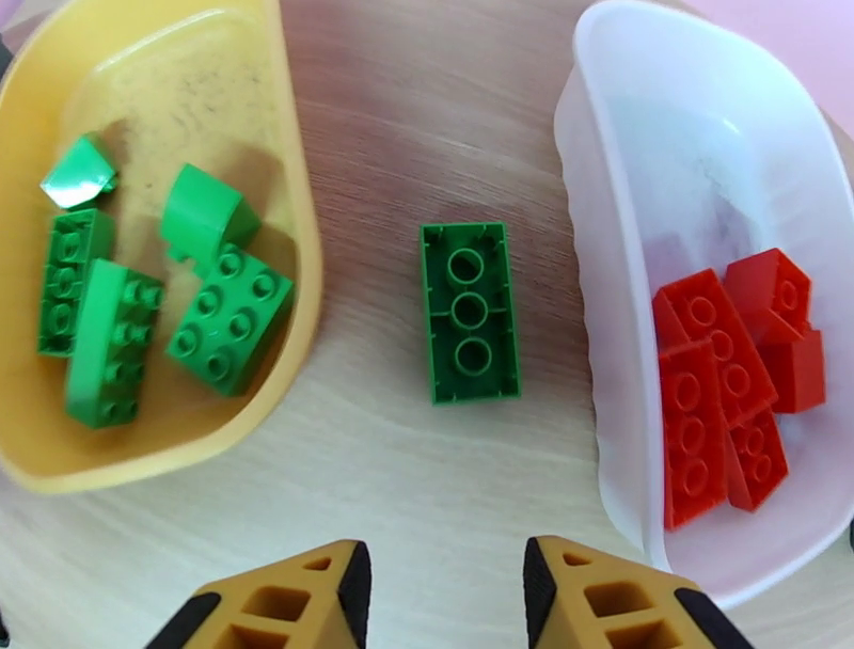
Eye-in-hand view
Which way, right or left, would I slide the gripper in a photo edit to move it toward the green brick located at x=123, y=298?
Left
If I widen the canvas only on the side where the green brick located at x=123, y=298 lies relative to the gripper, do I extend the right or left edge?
Left
